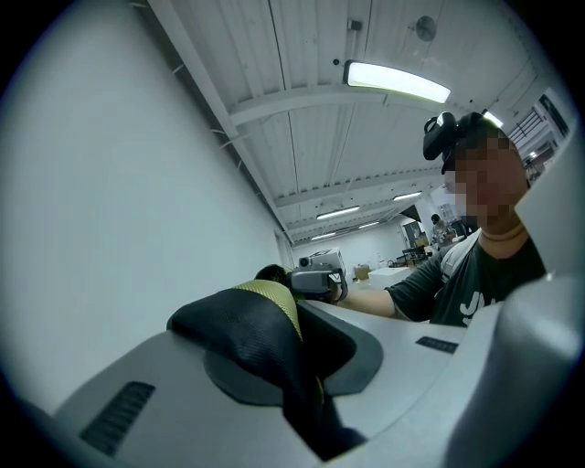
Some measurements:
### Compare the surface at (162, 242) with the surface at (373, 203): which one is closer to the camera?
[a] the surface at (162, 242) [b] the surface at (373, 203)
a

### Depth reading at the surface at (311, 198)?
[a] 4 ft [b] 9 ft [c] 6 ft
b

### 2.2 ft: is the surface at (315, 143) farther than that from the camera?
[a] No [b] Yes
b

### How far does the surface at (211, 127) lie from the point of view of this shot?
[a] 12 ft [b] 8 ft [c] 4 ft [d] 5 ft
c

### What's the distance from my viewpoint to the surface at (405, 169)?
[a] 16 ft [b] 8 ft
b

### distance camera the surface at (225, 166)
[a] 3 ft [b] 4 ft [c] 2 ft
b

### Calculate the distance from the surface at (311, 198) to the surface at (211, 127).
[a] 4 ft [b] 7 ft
b

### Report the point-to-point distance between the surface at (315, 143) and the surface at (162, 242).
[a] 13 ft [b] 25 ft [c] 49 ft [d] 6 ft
d

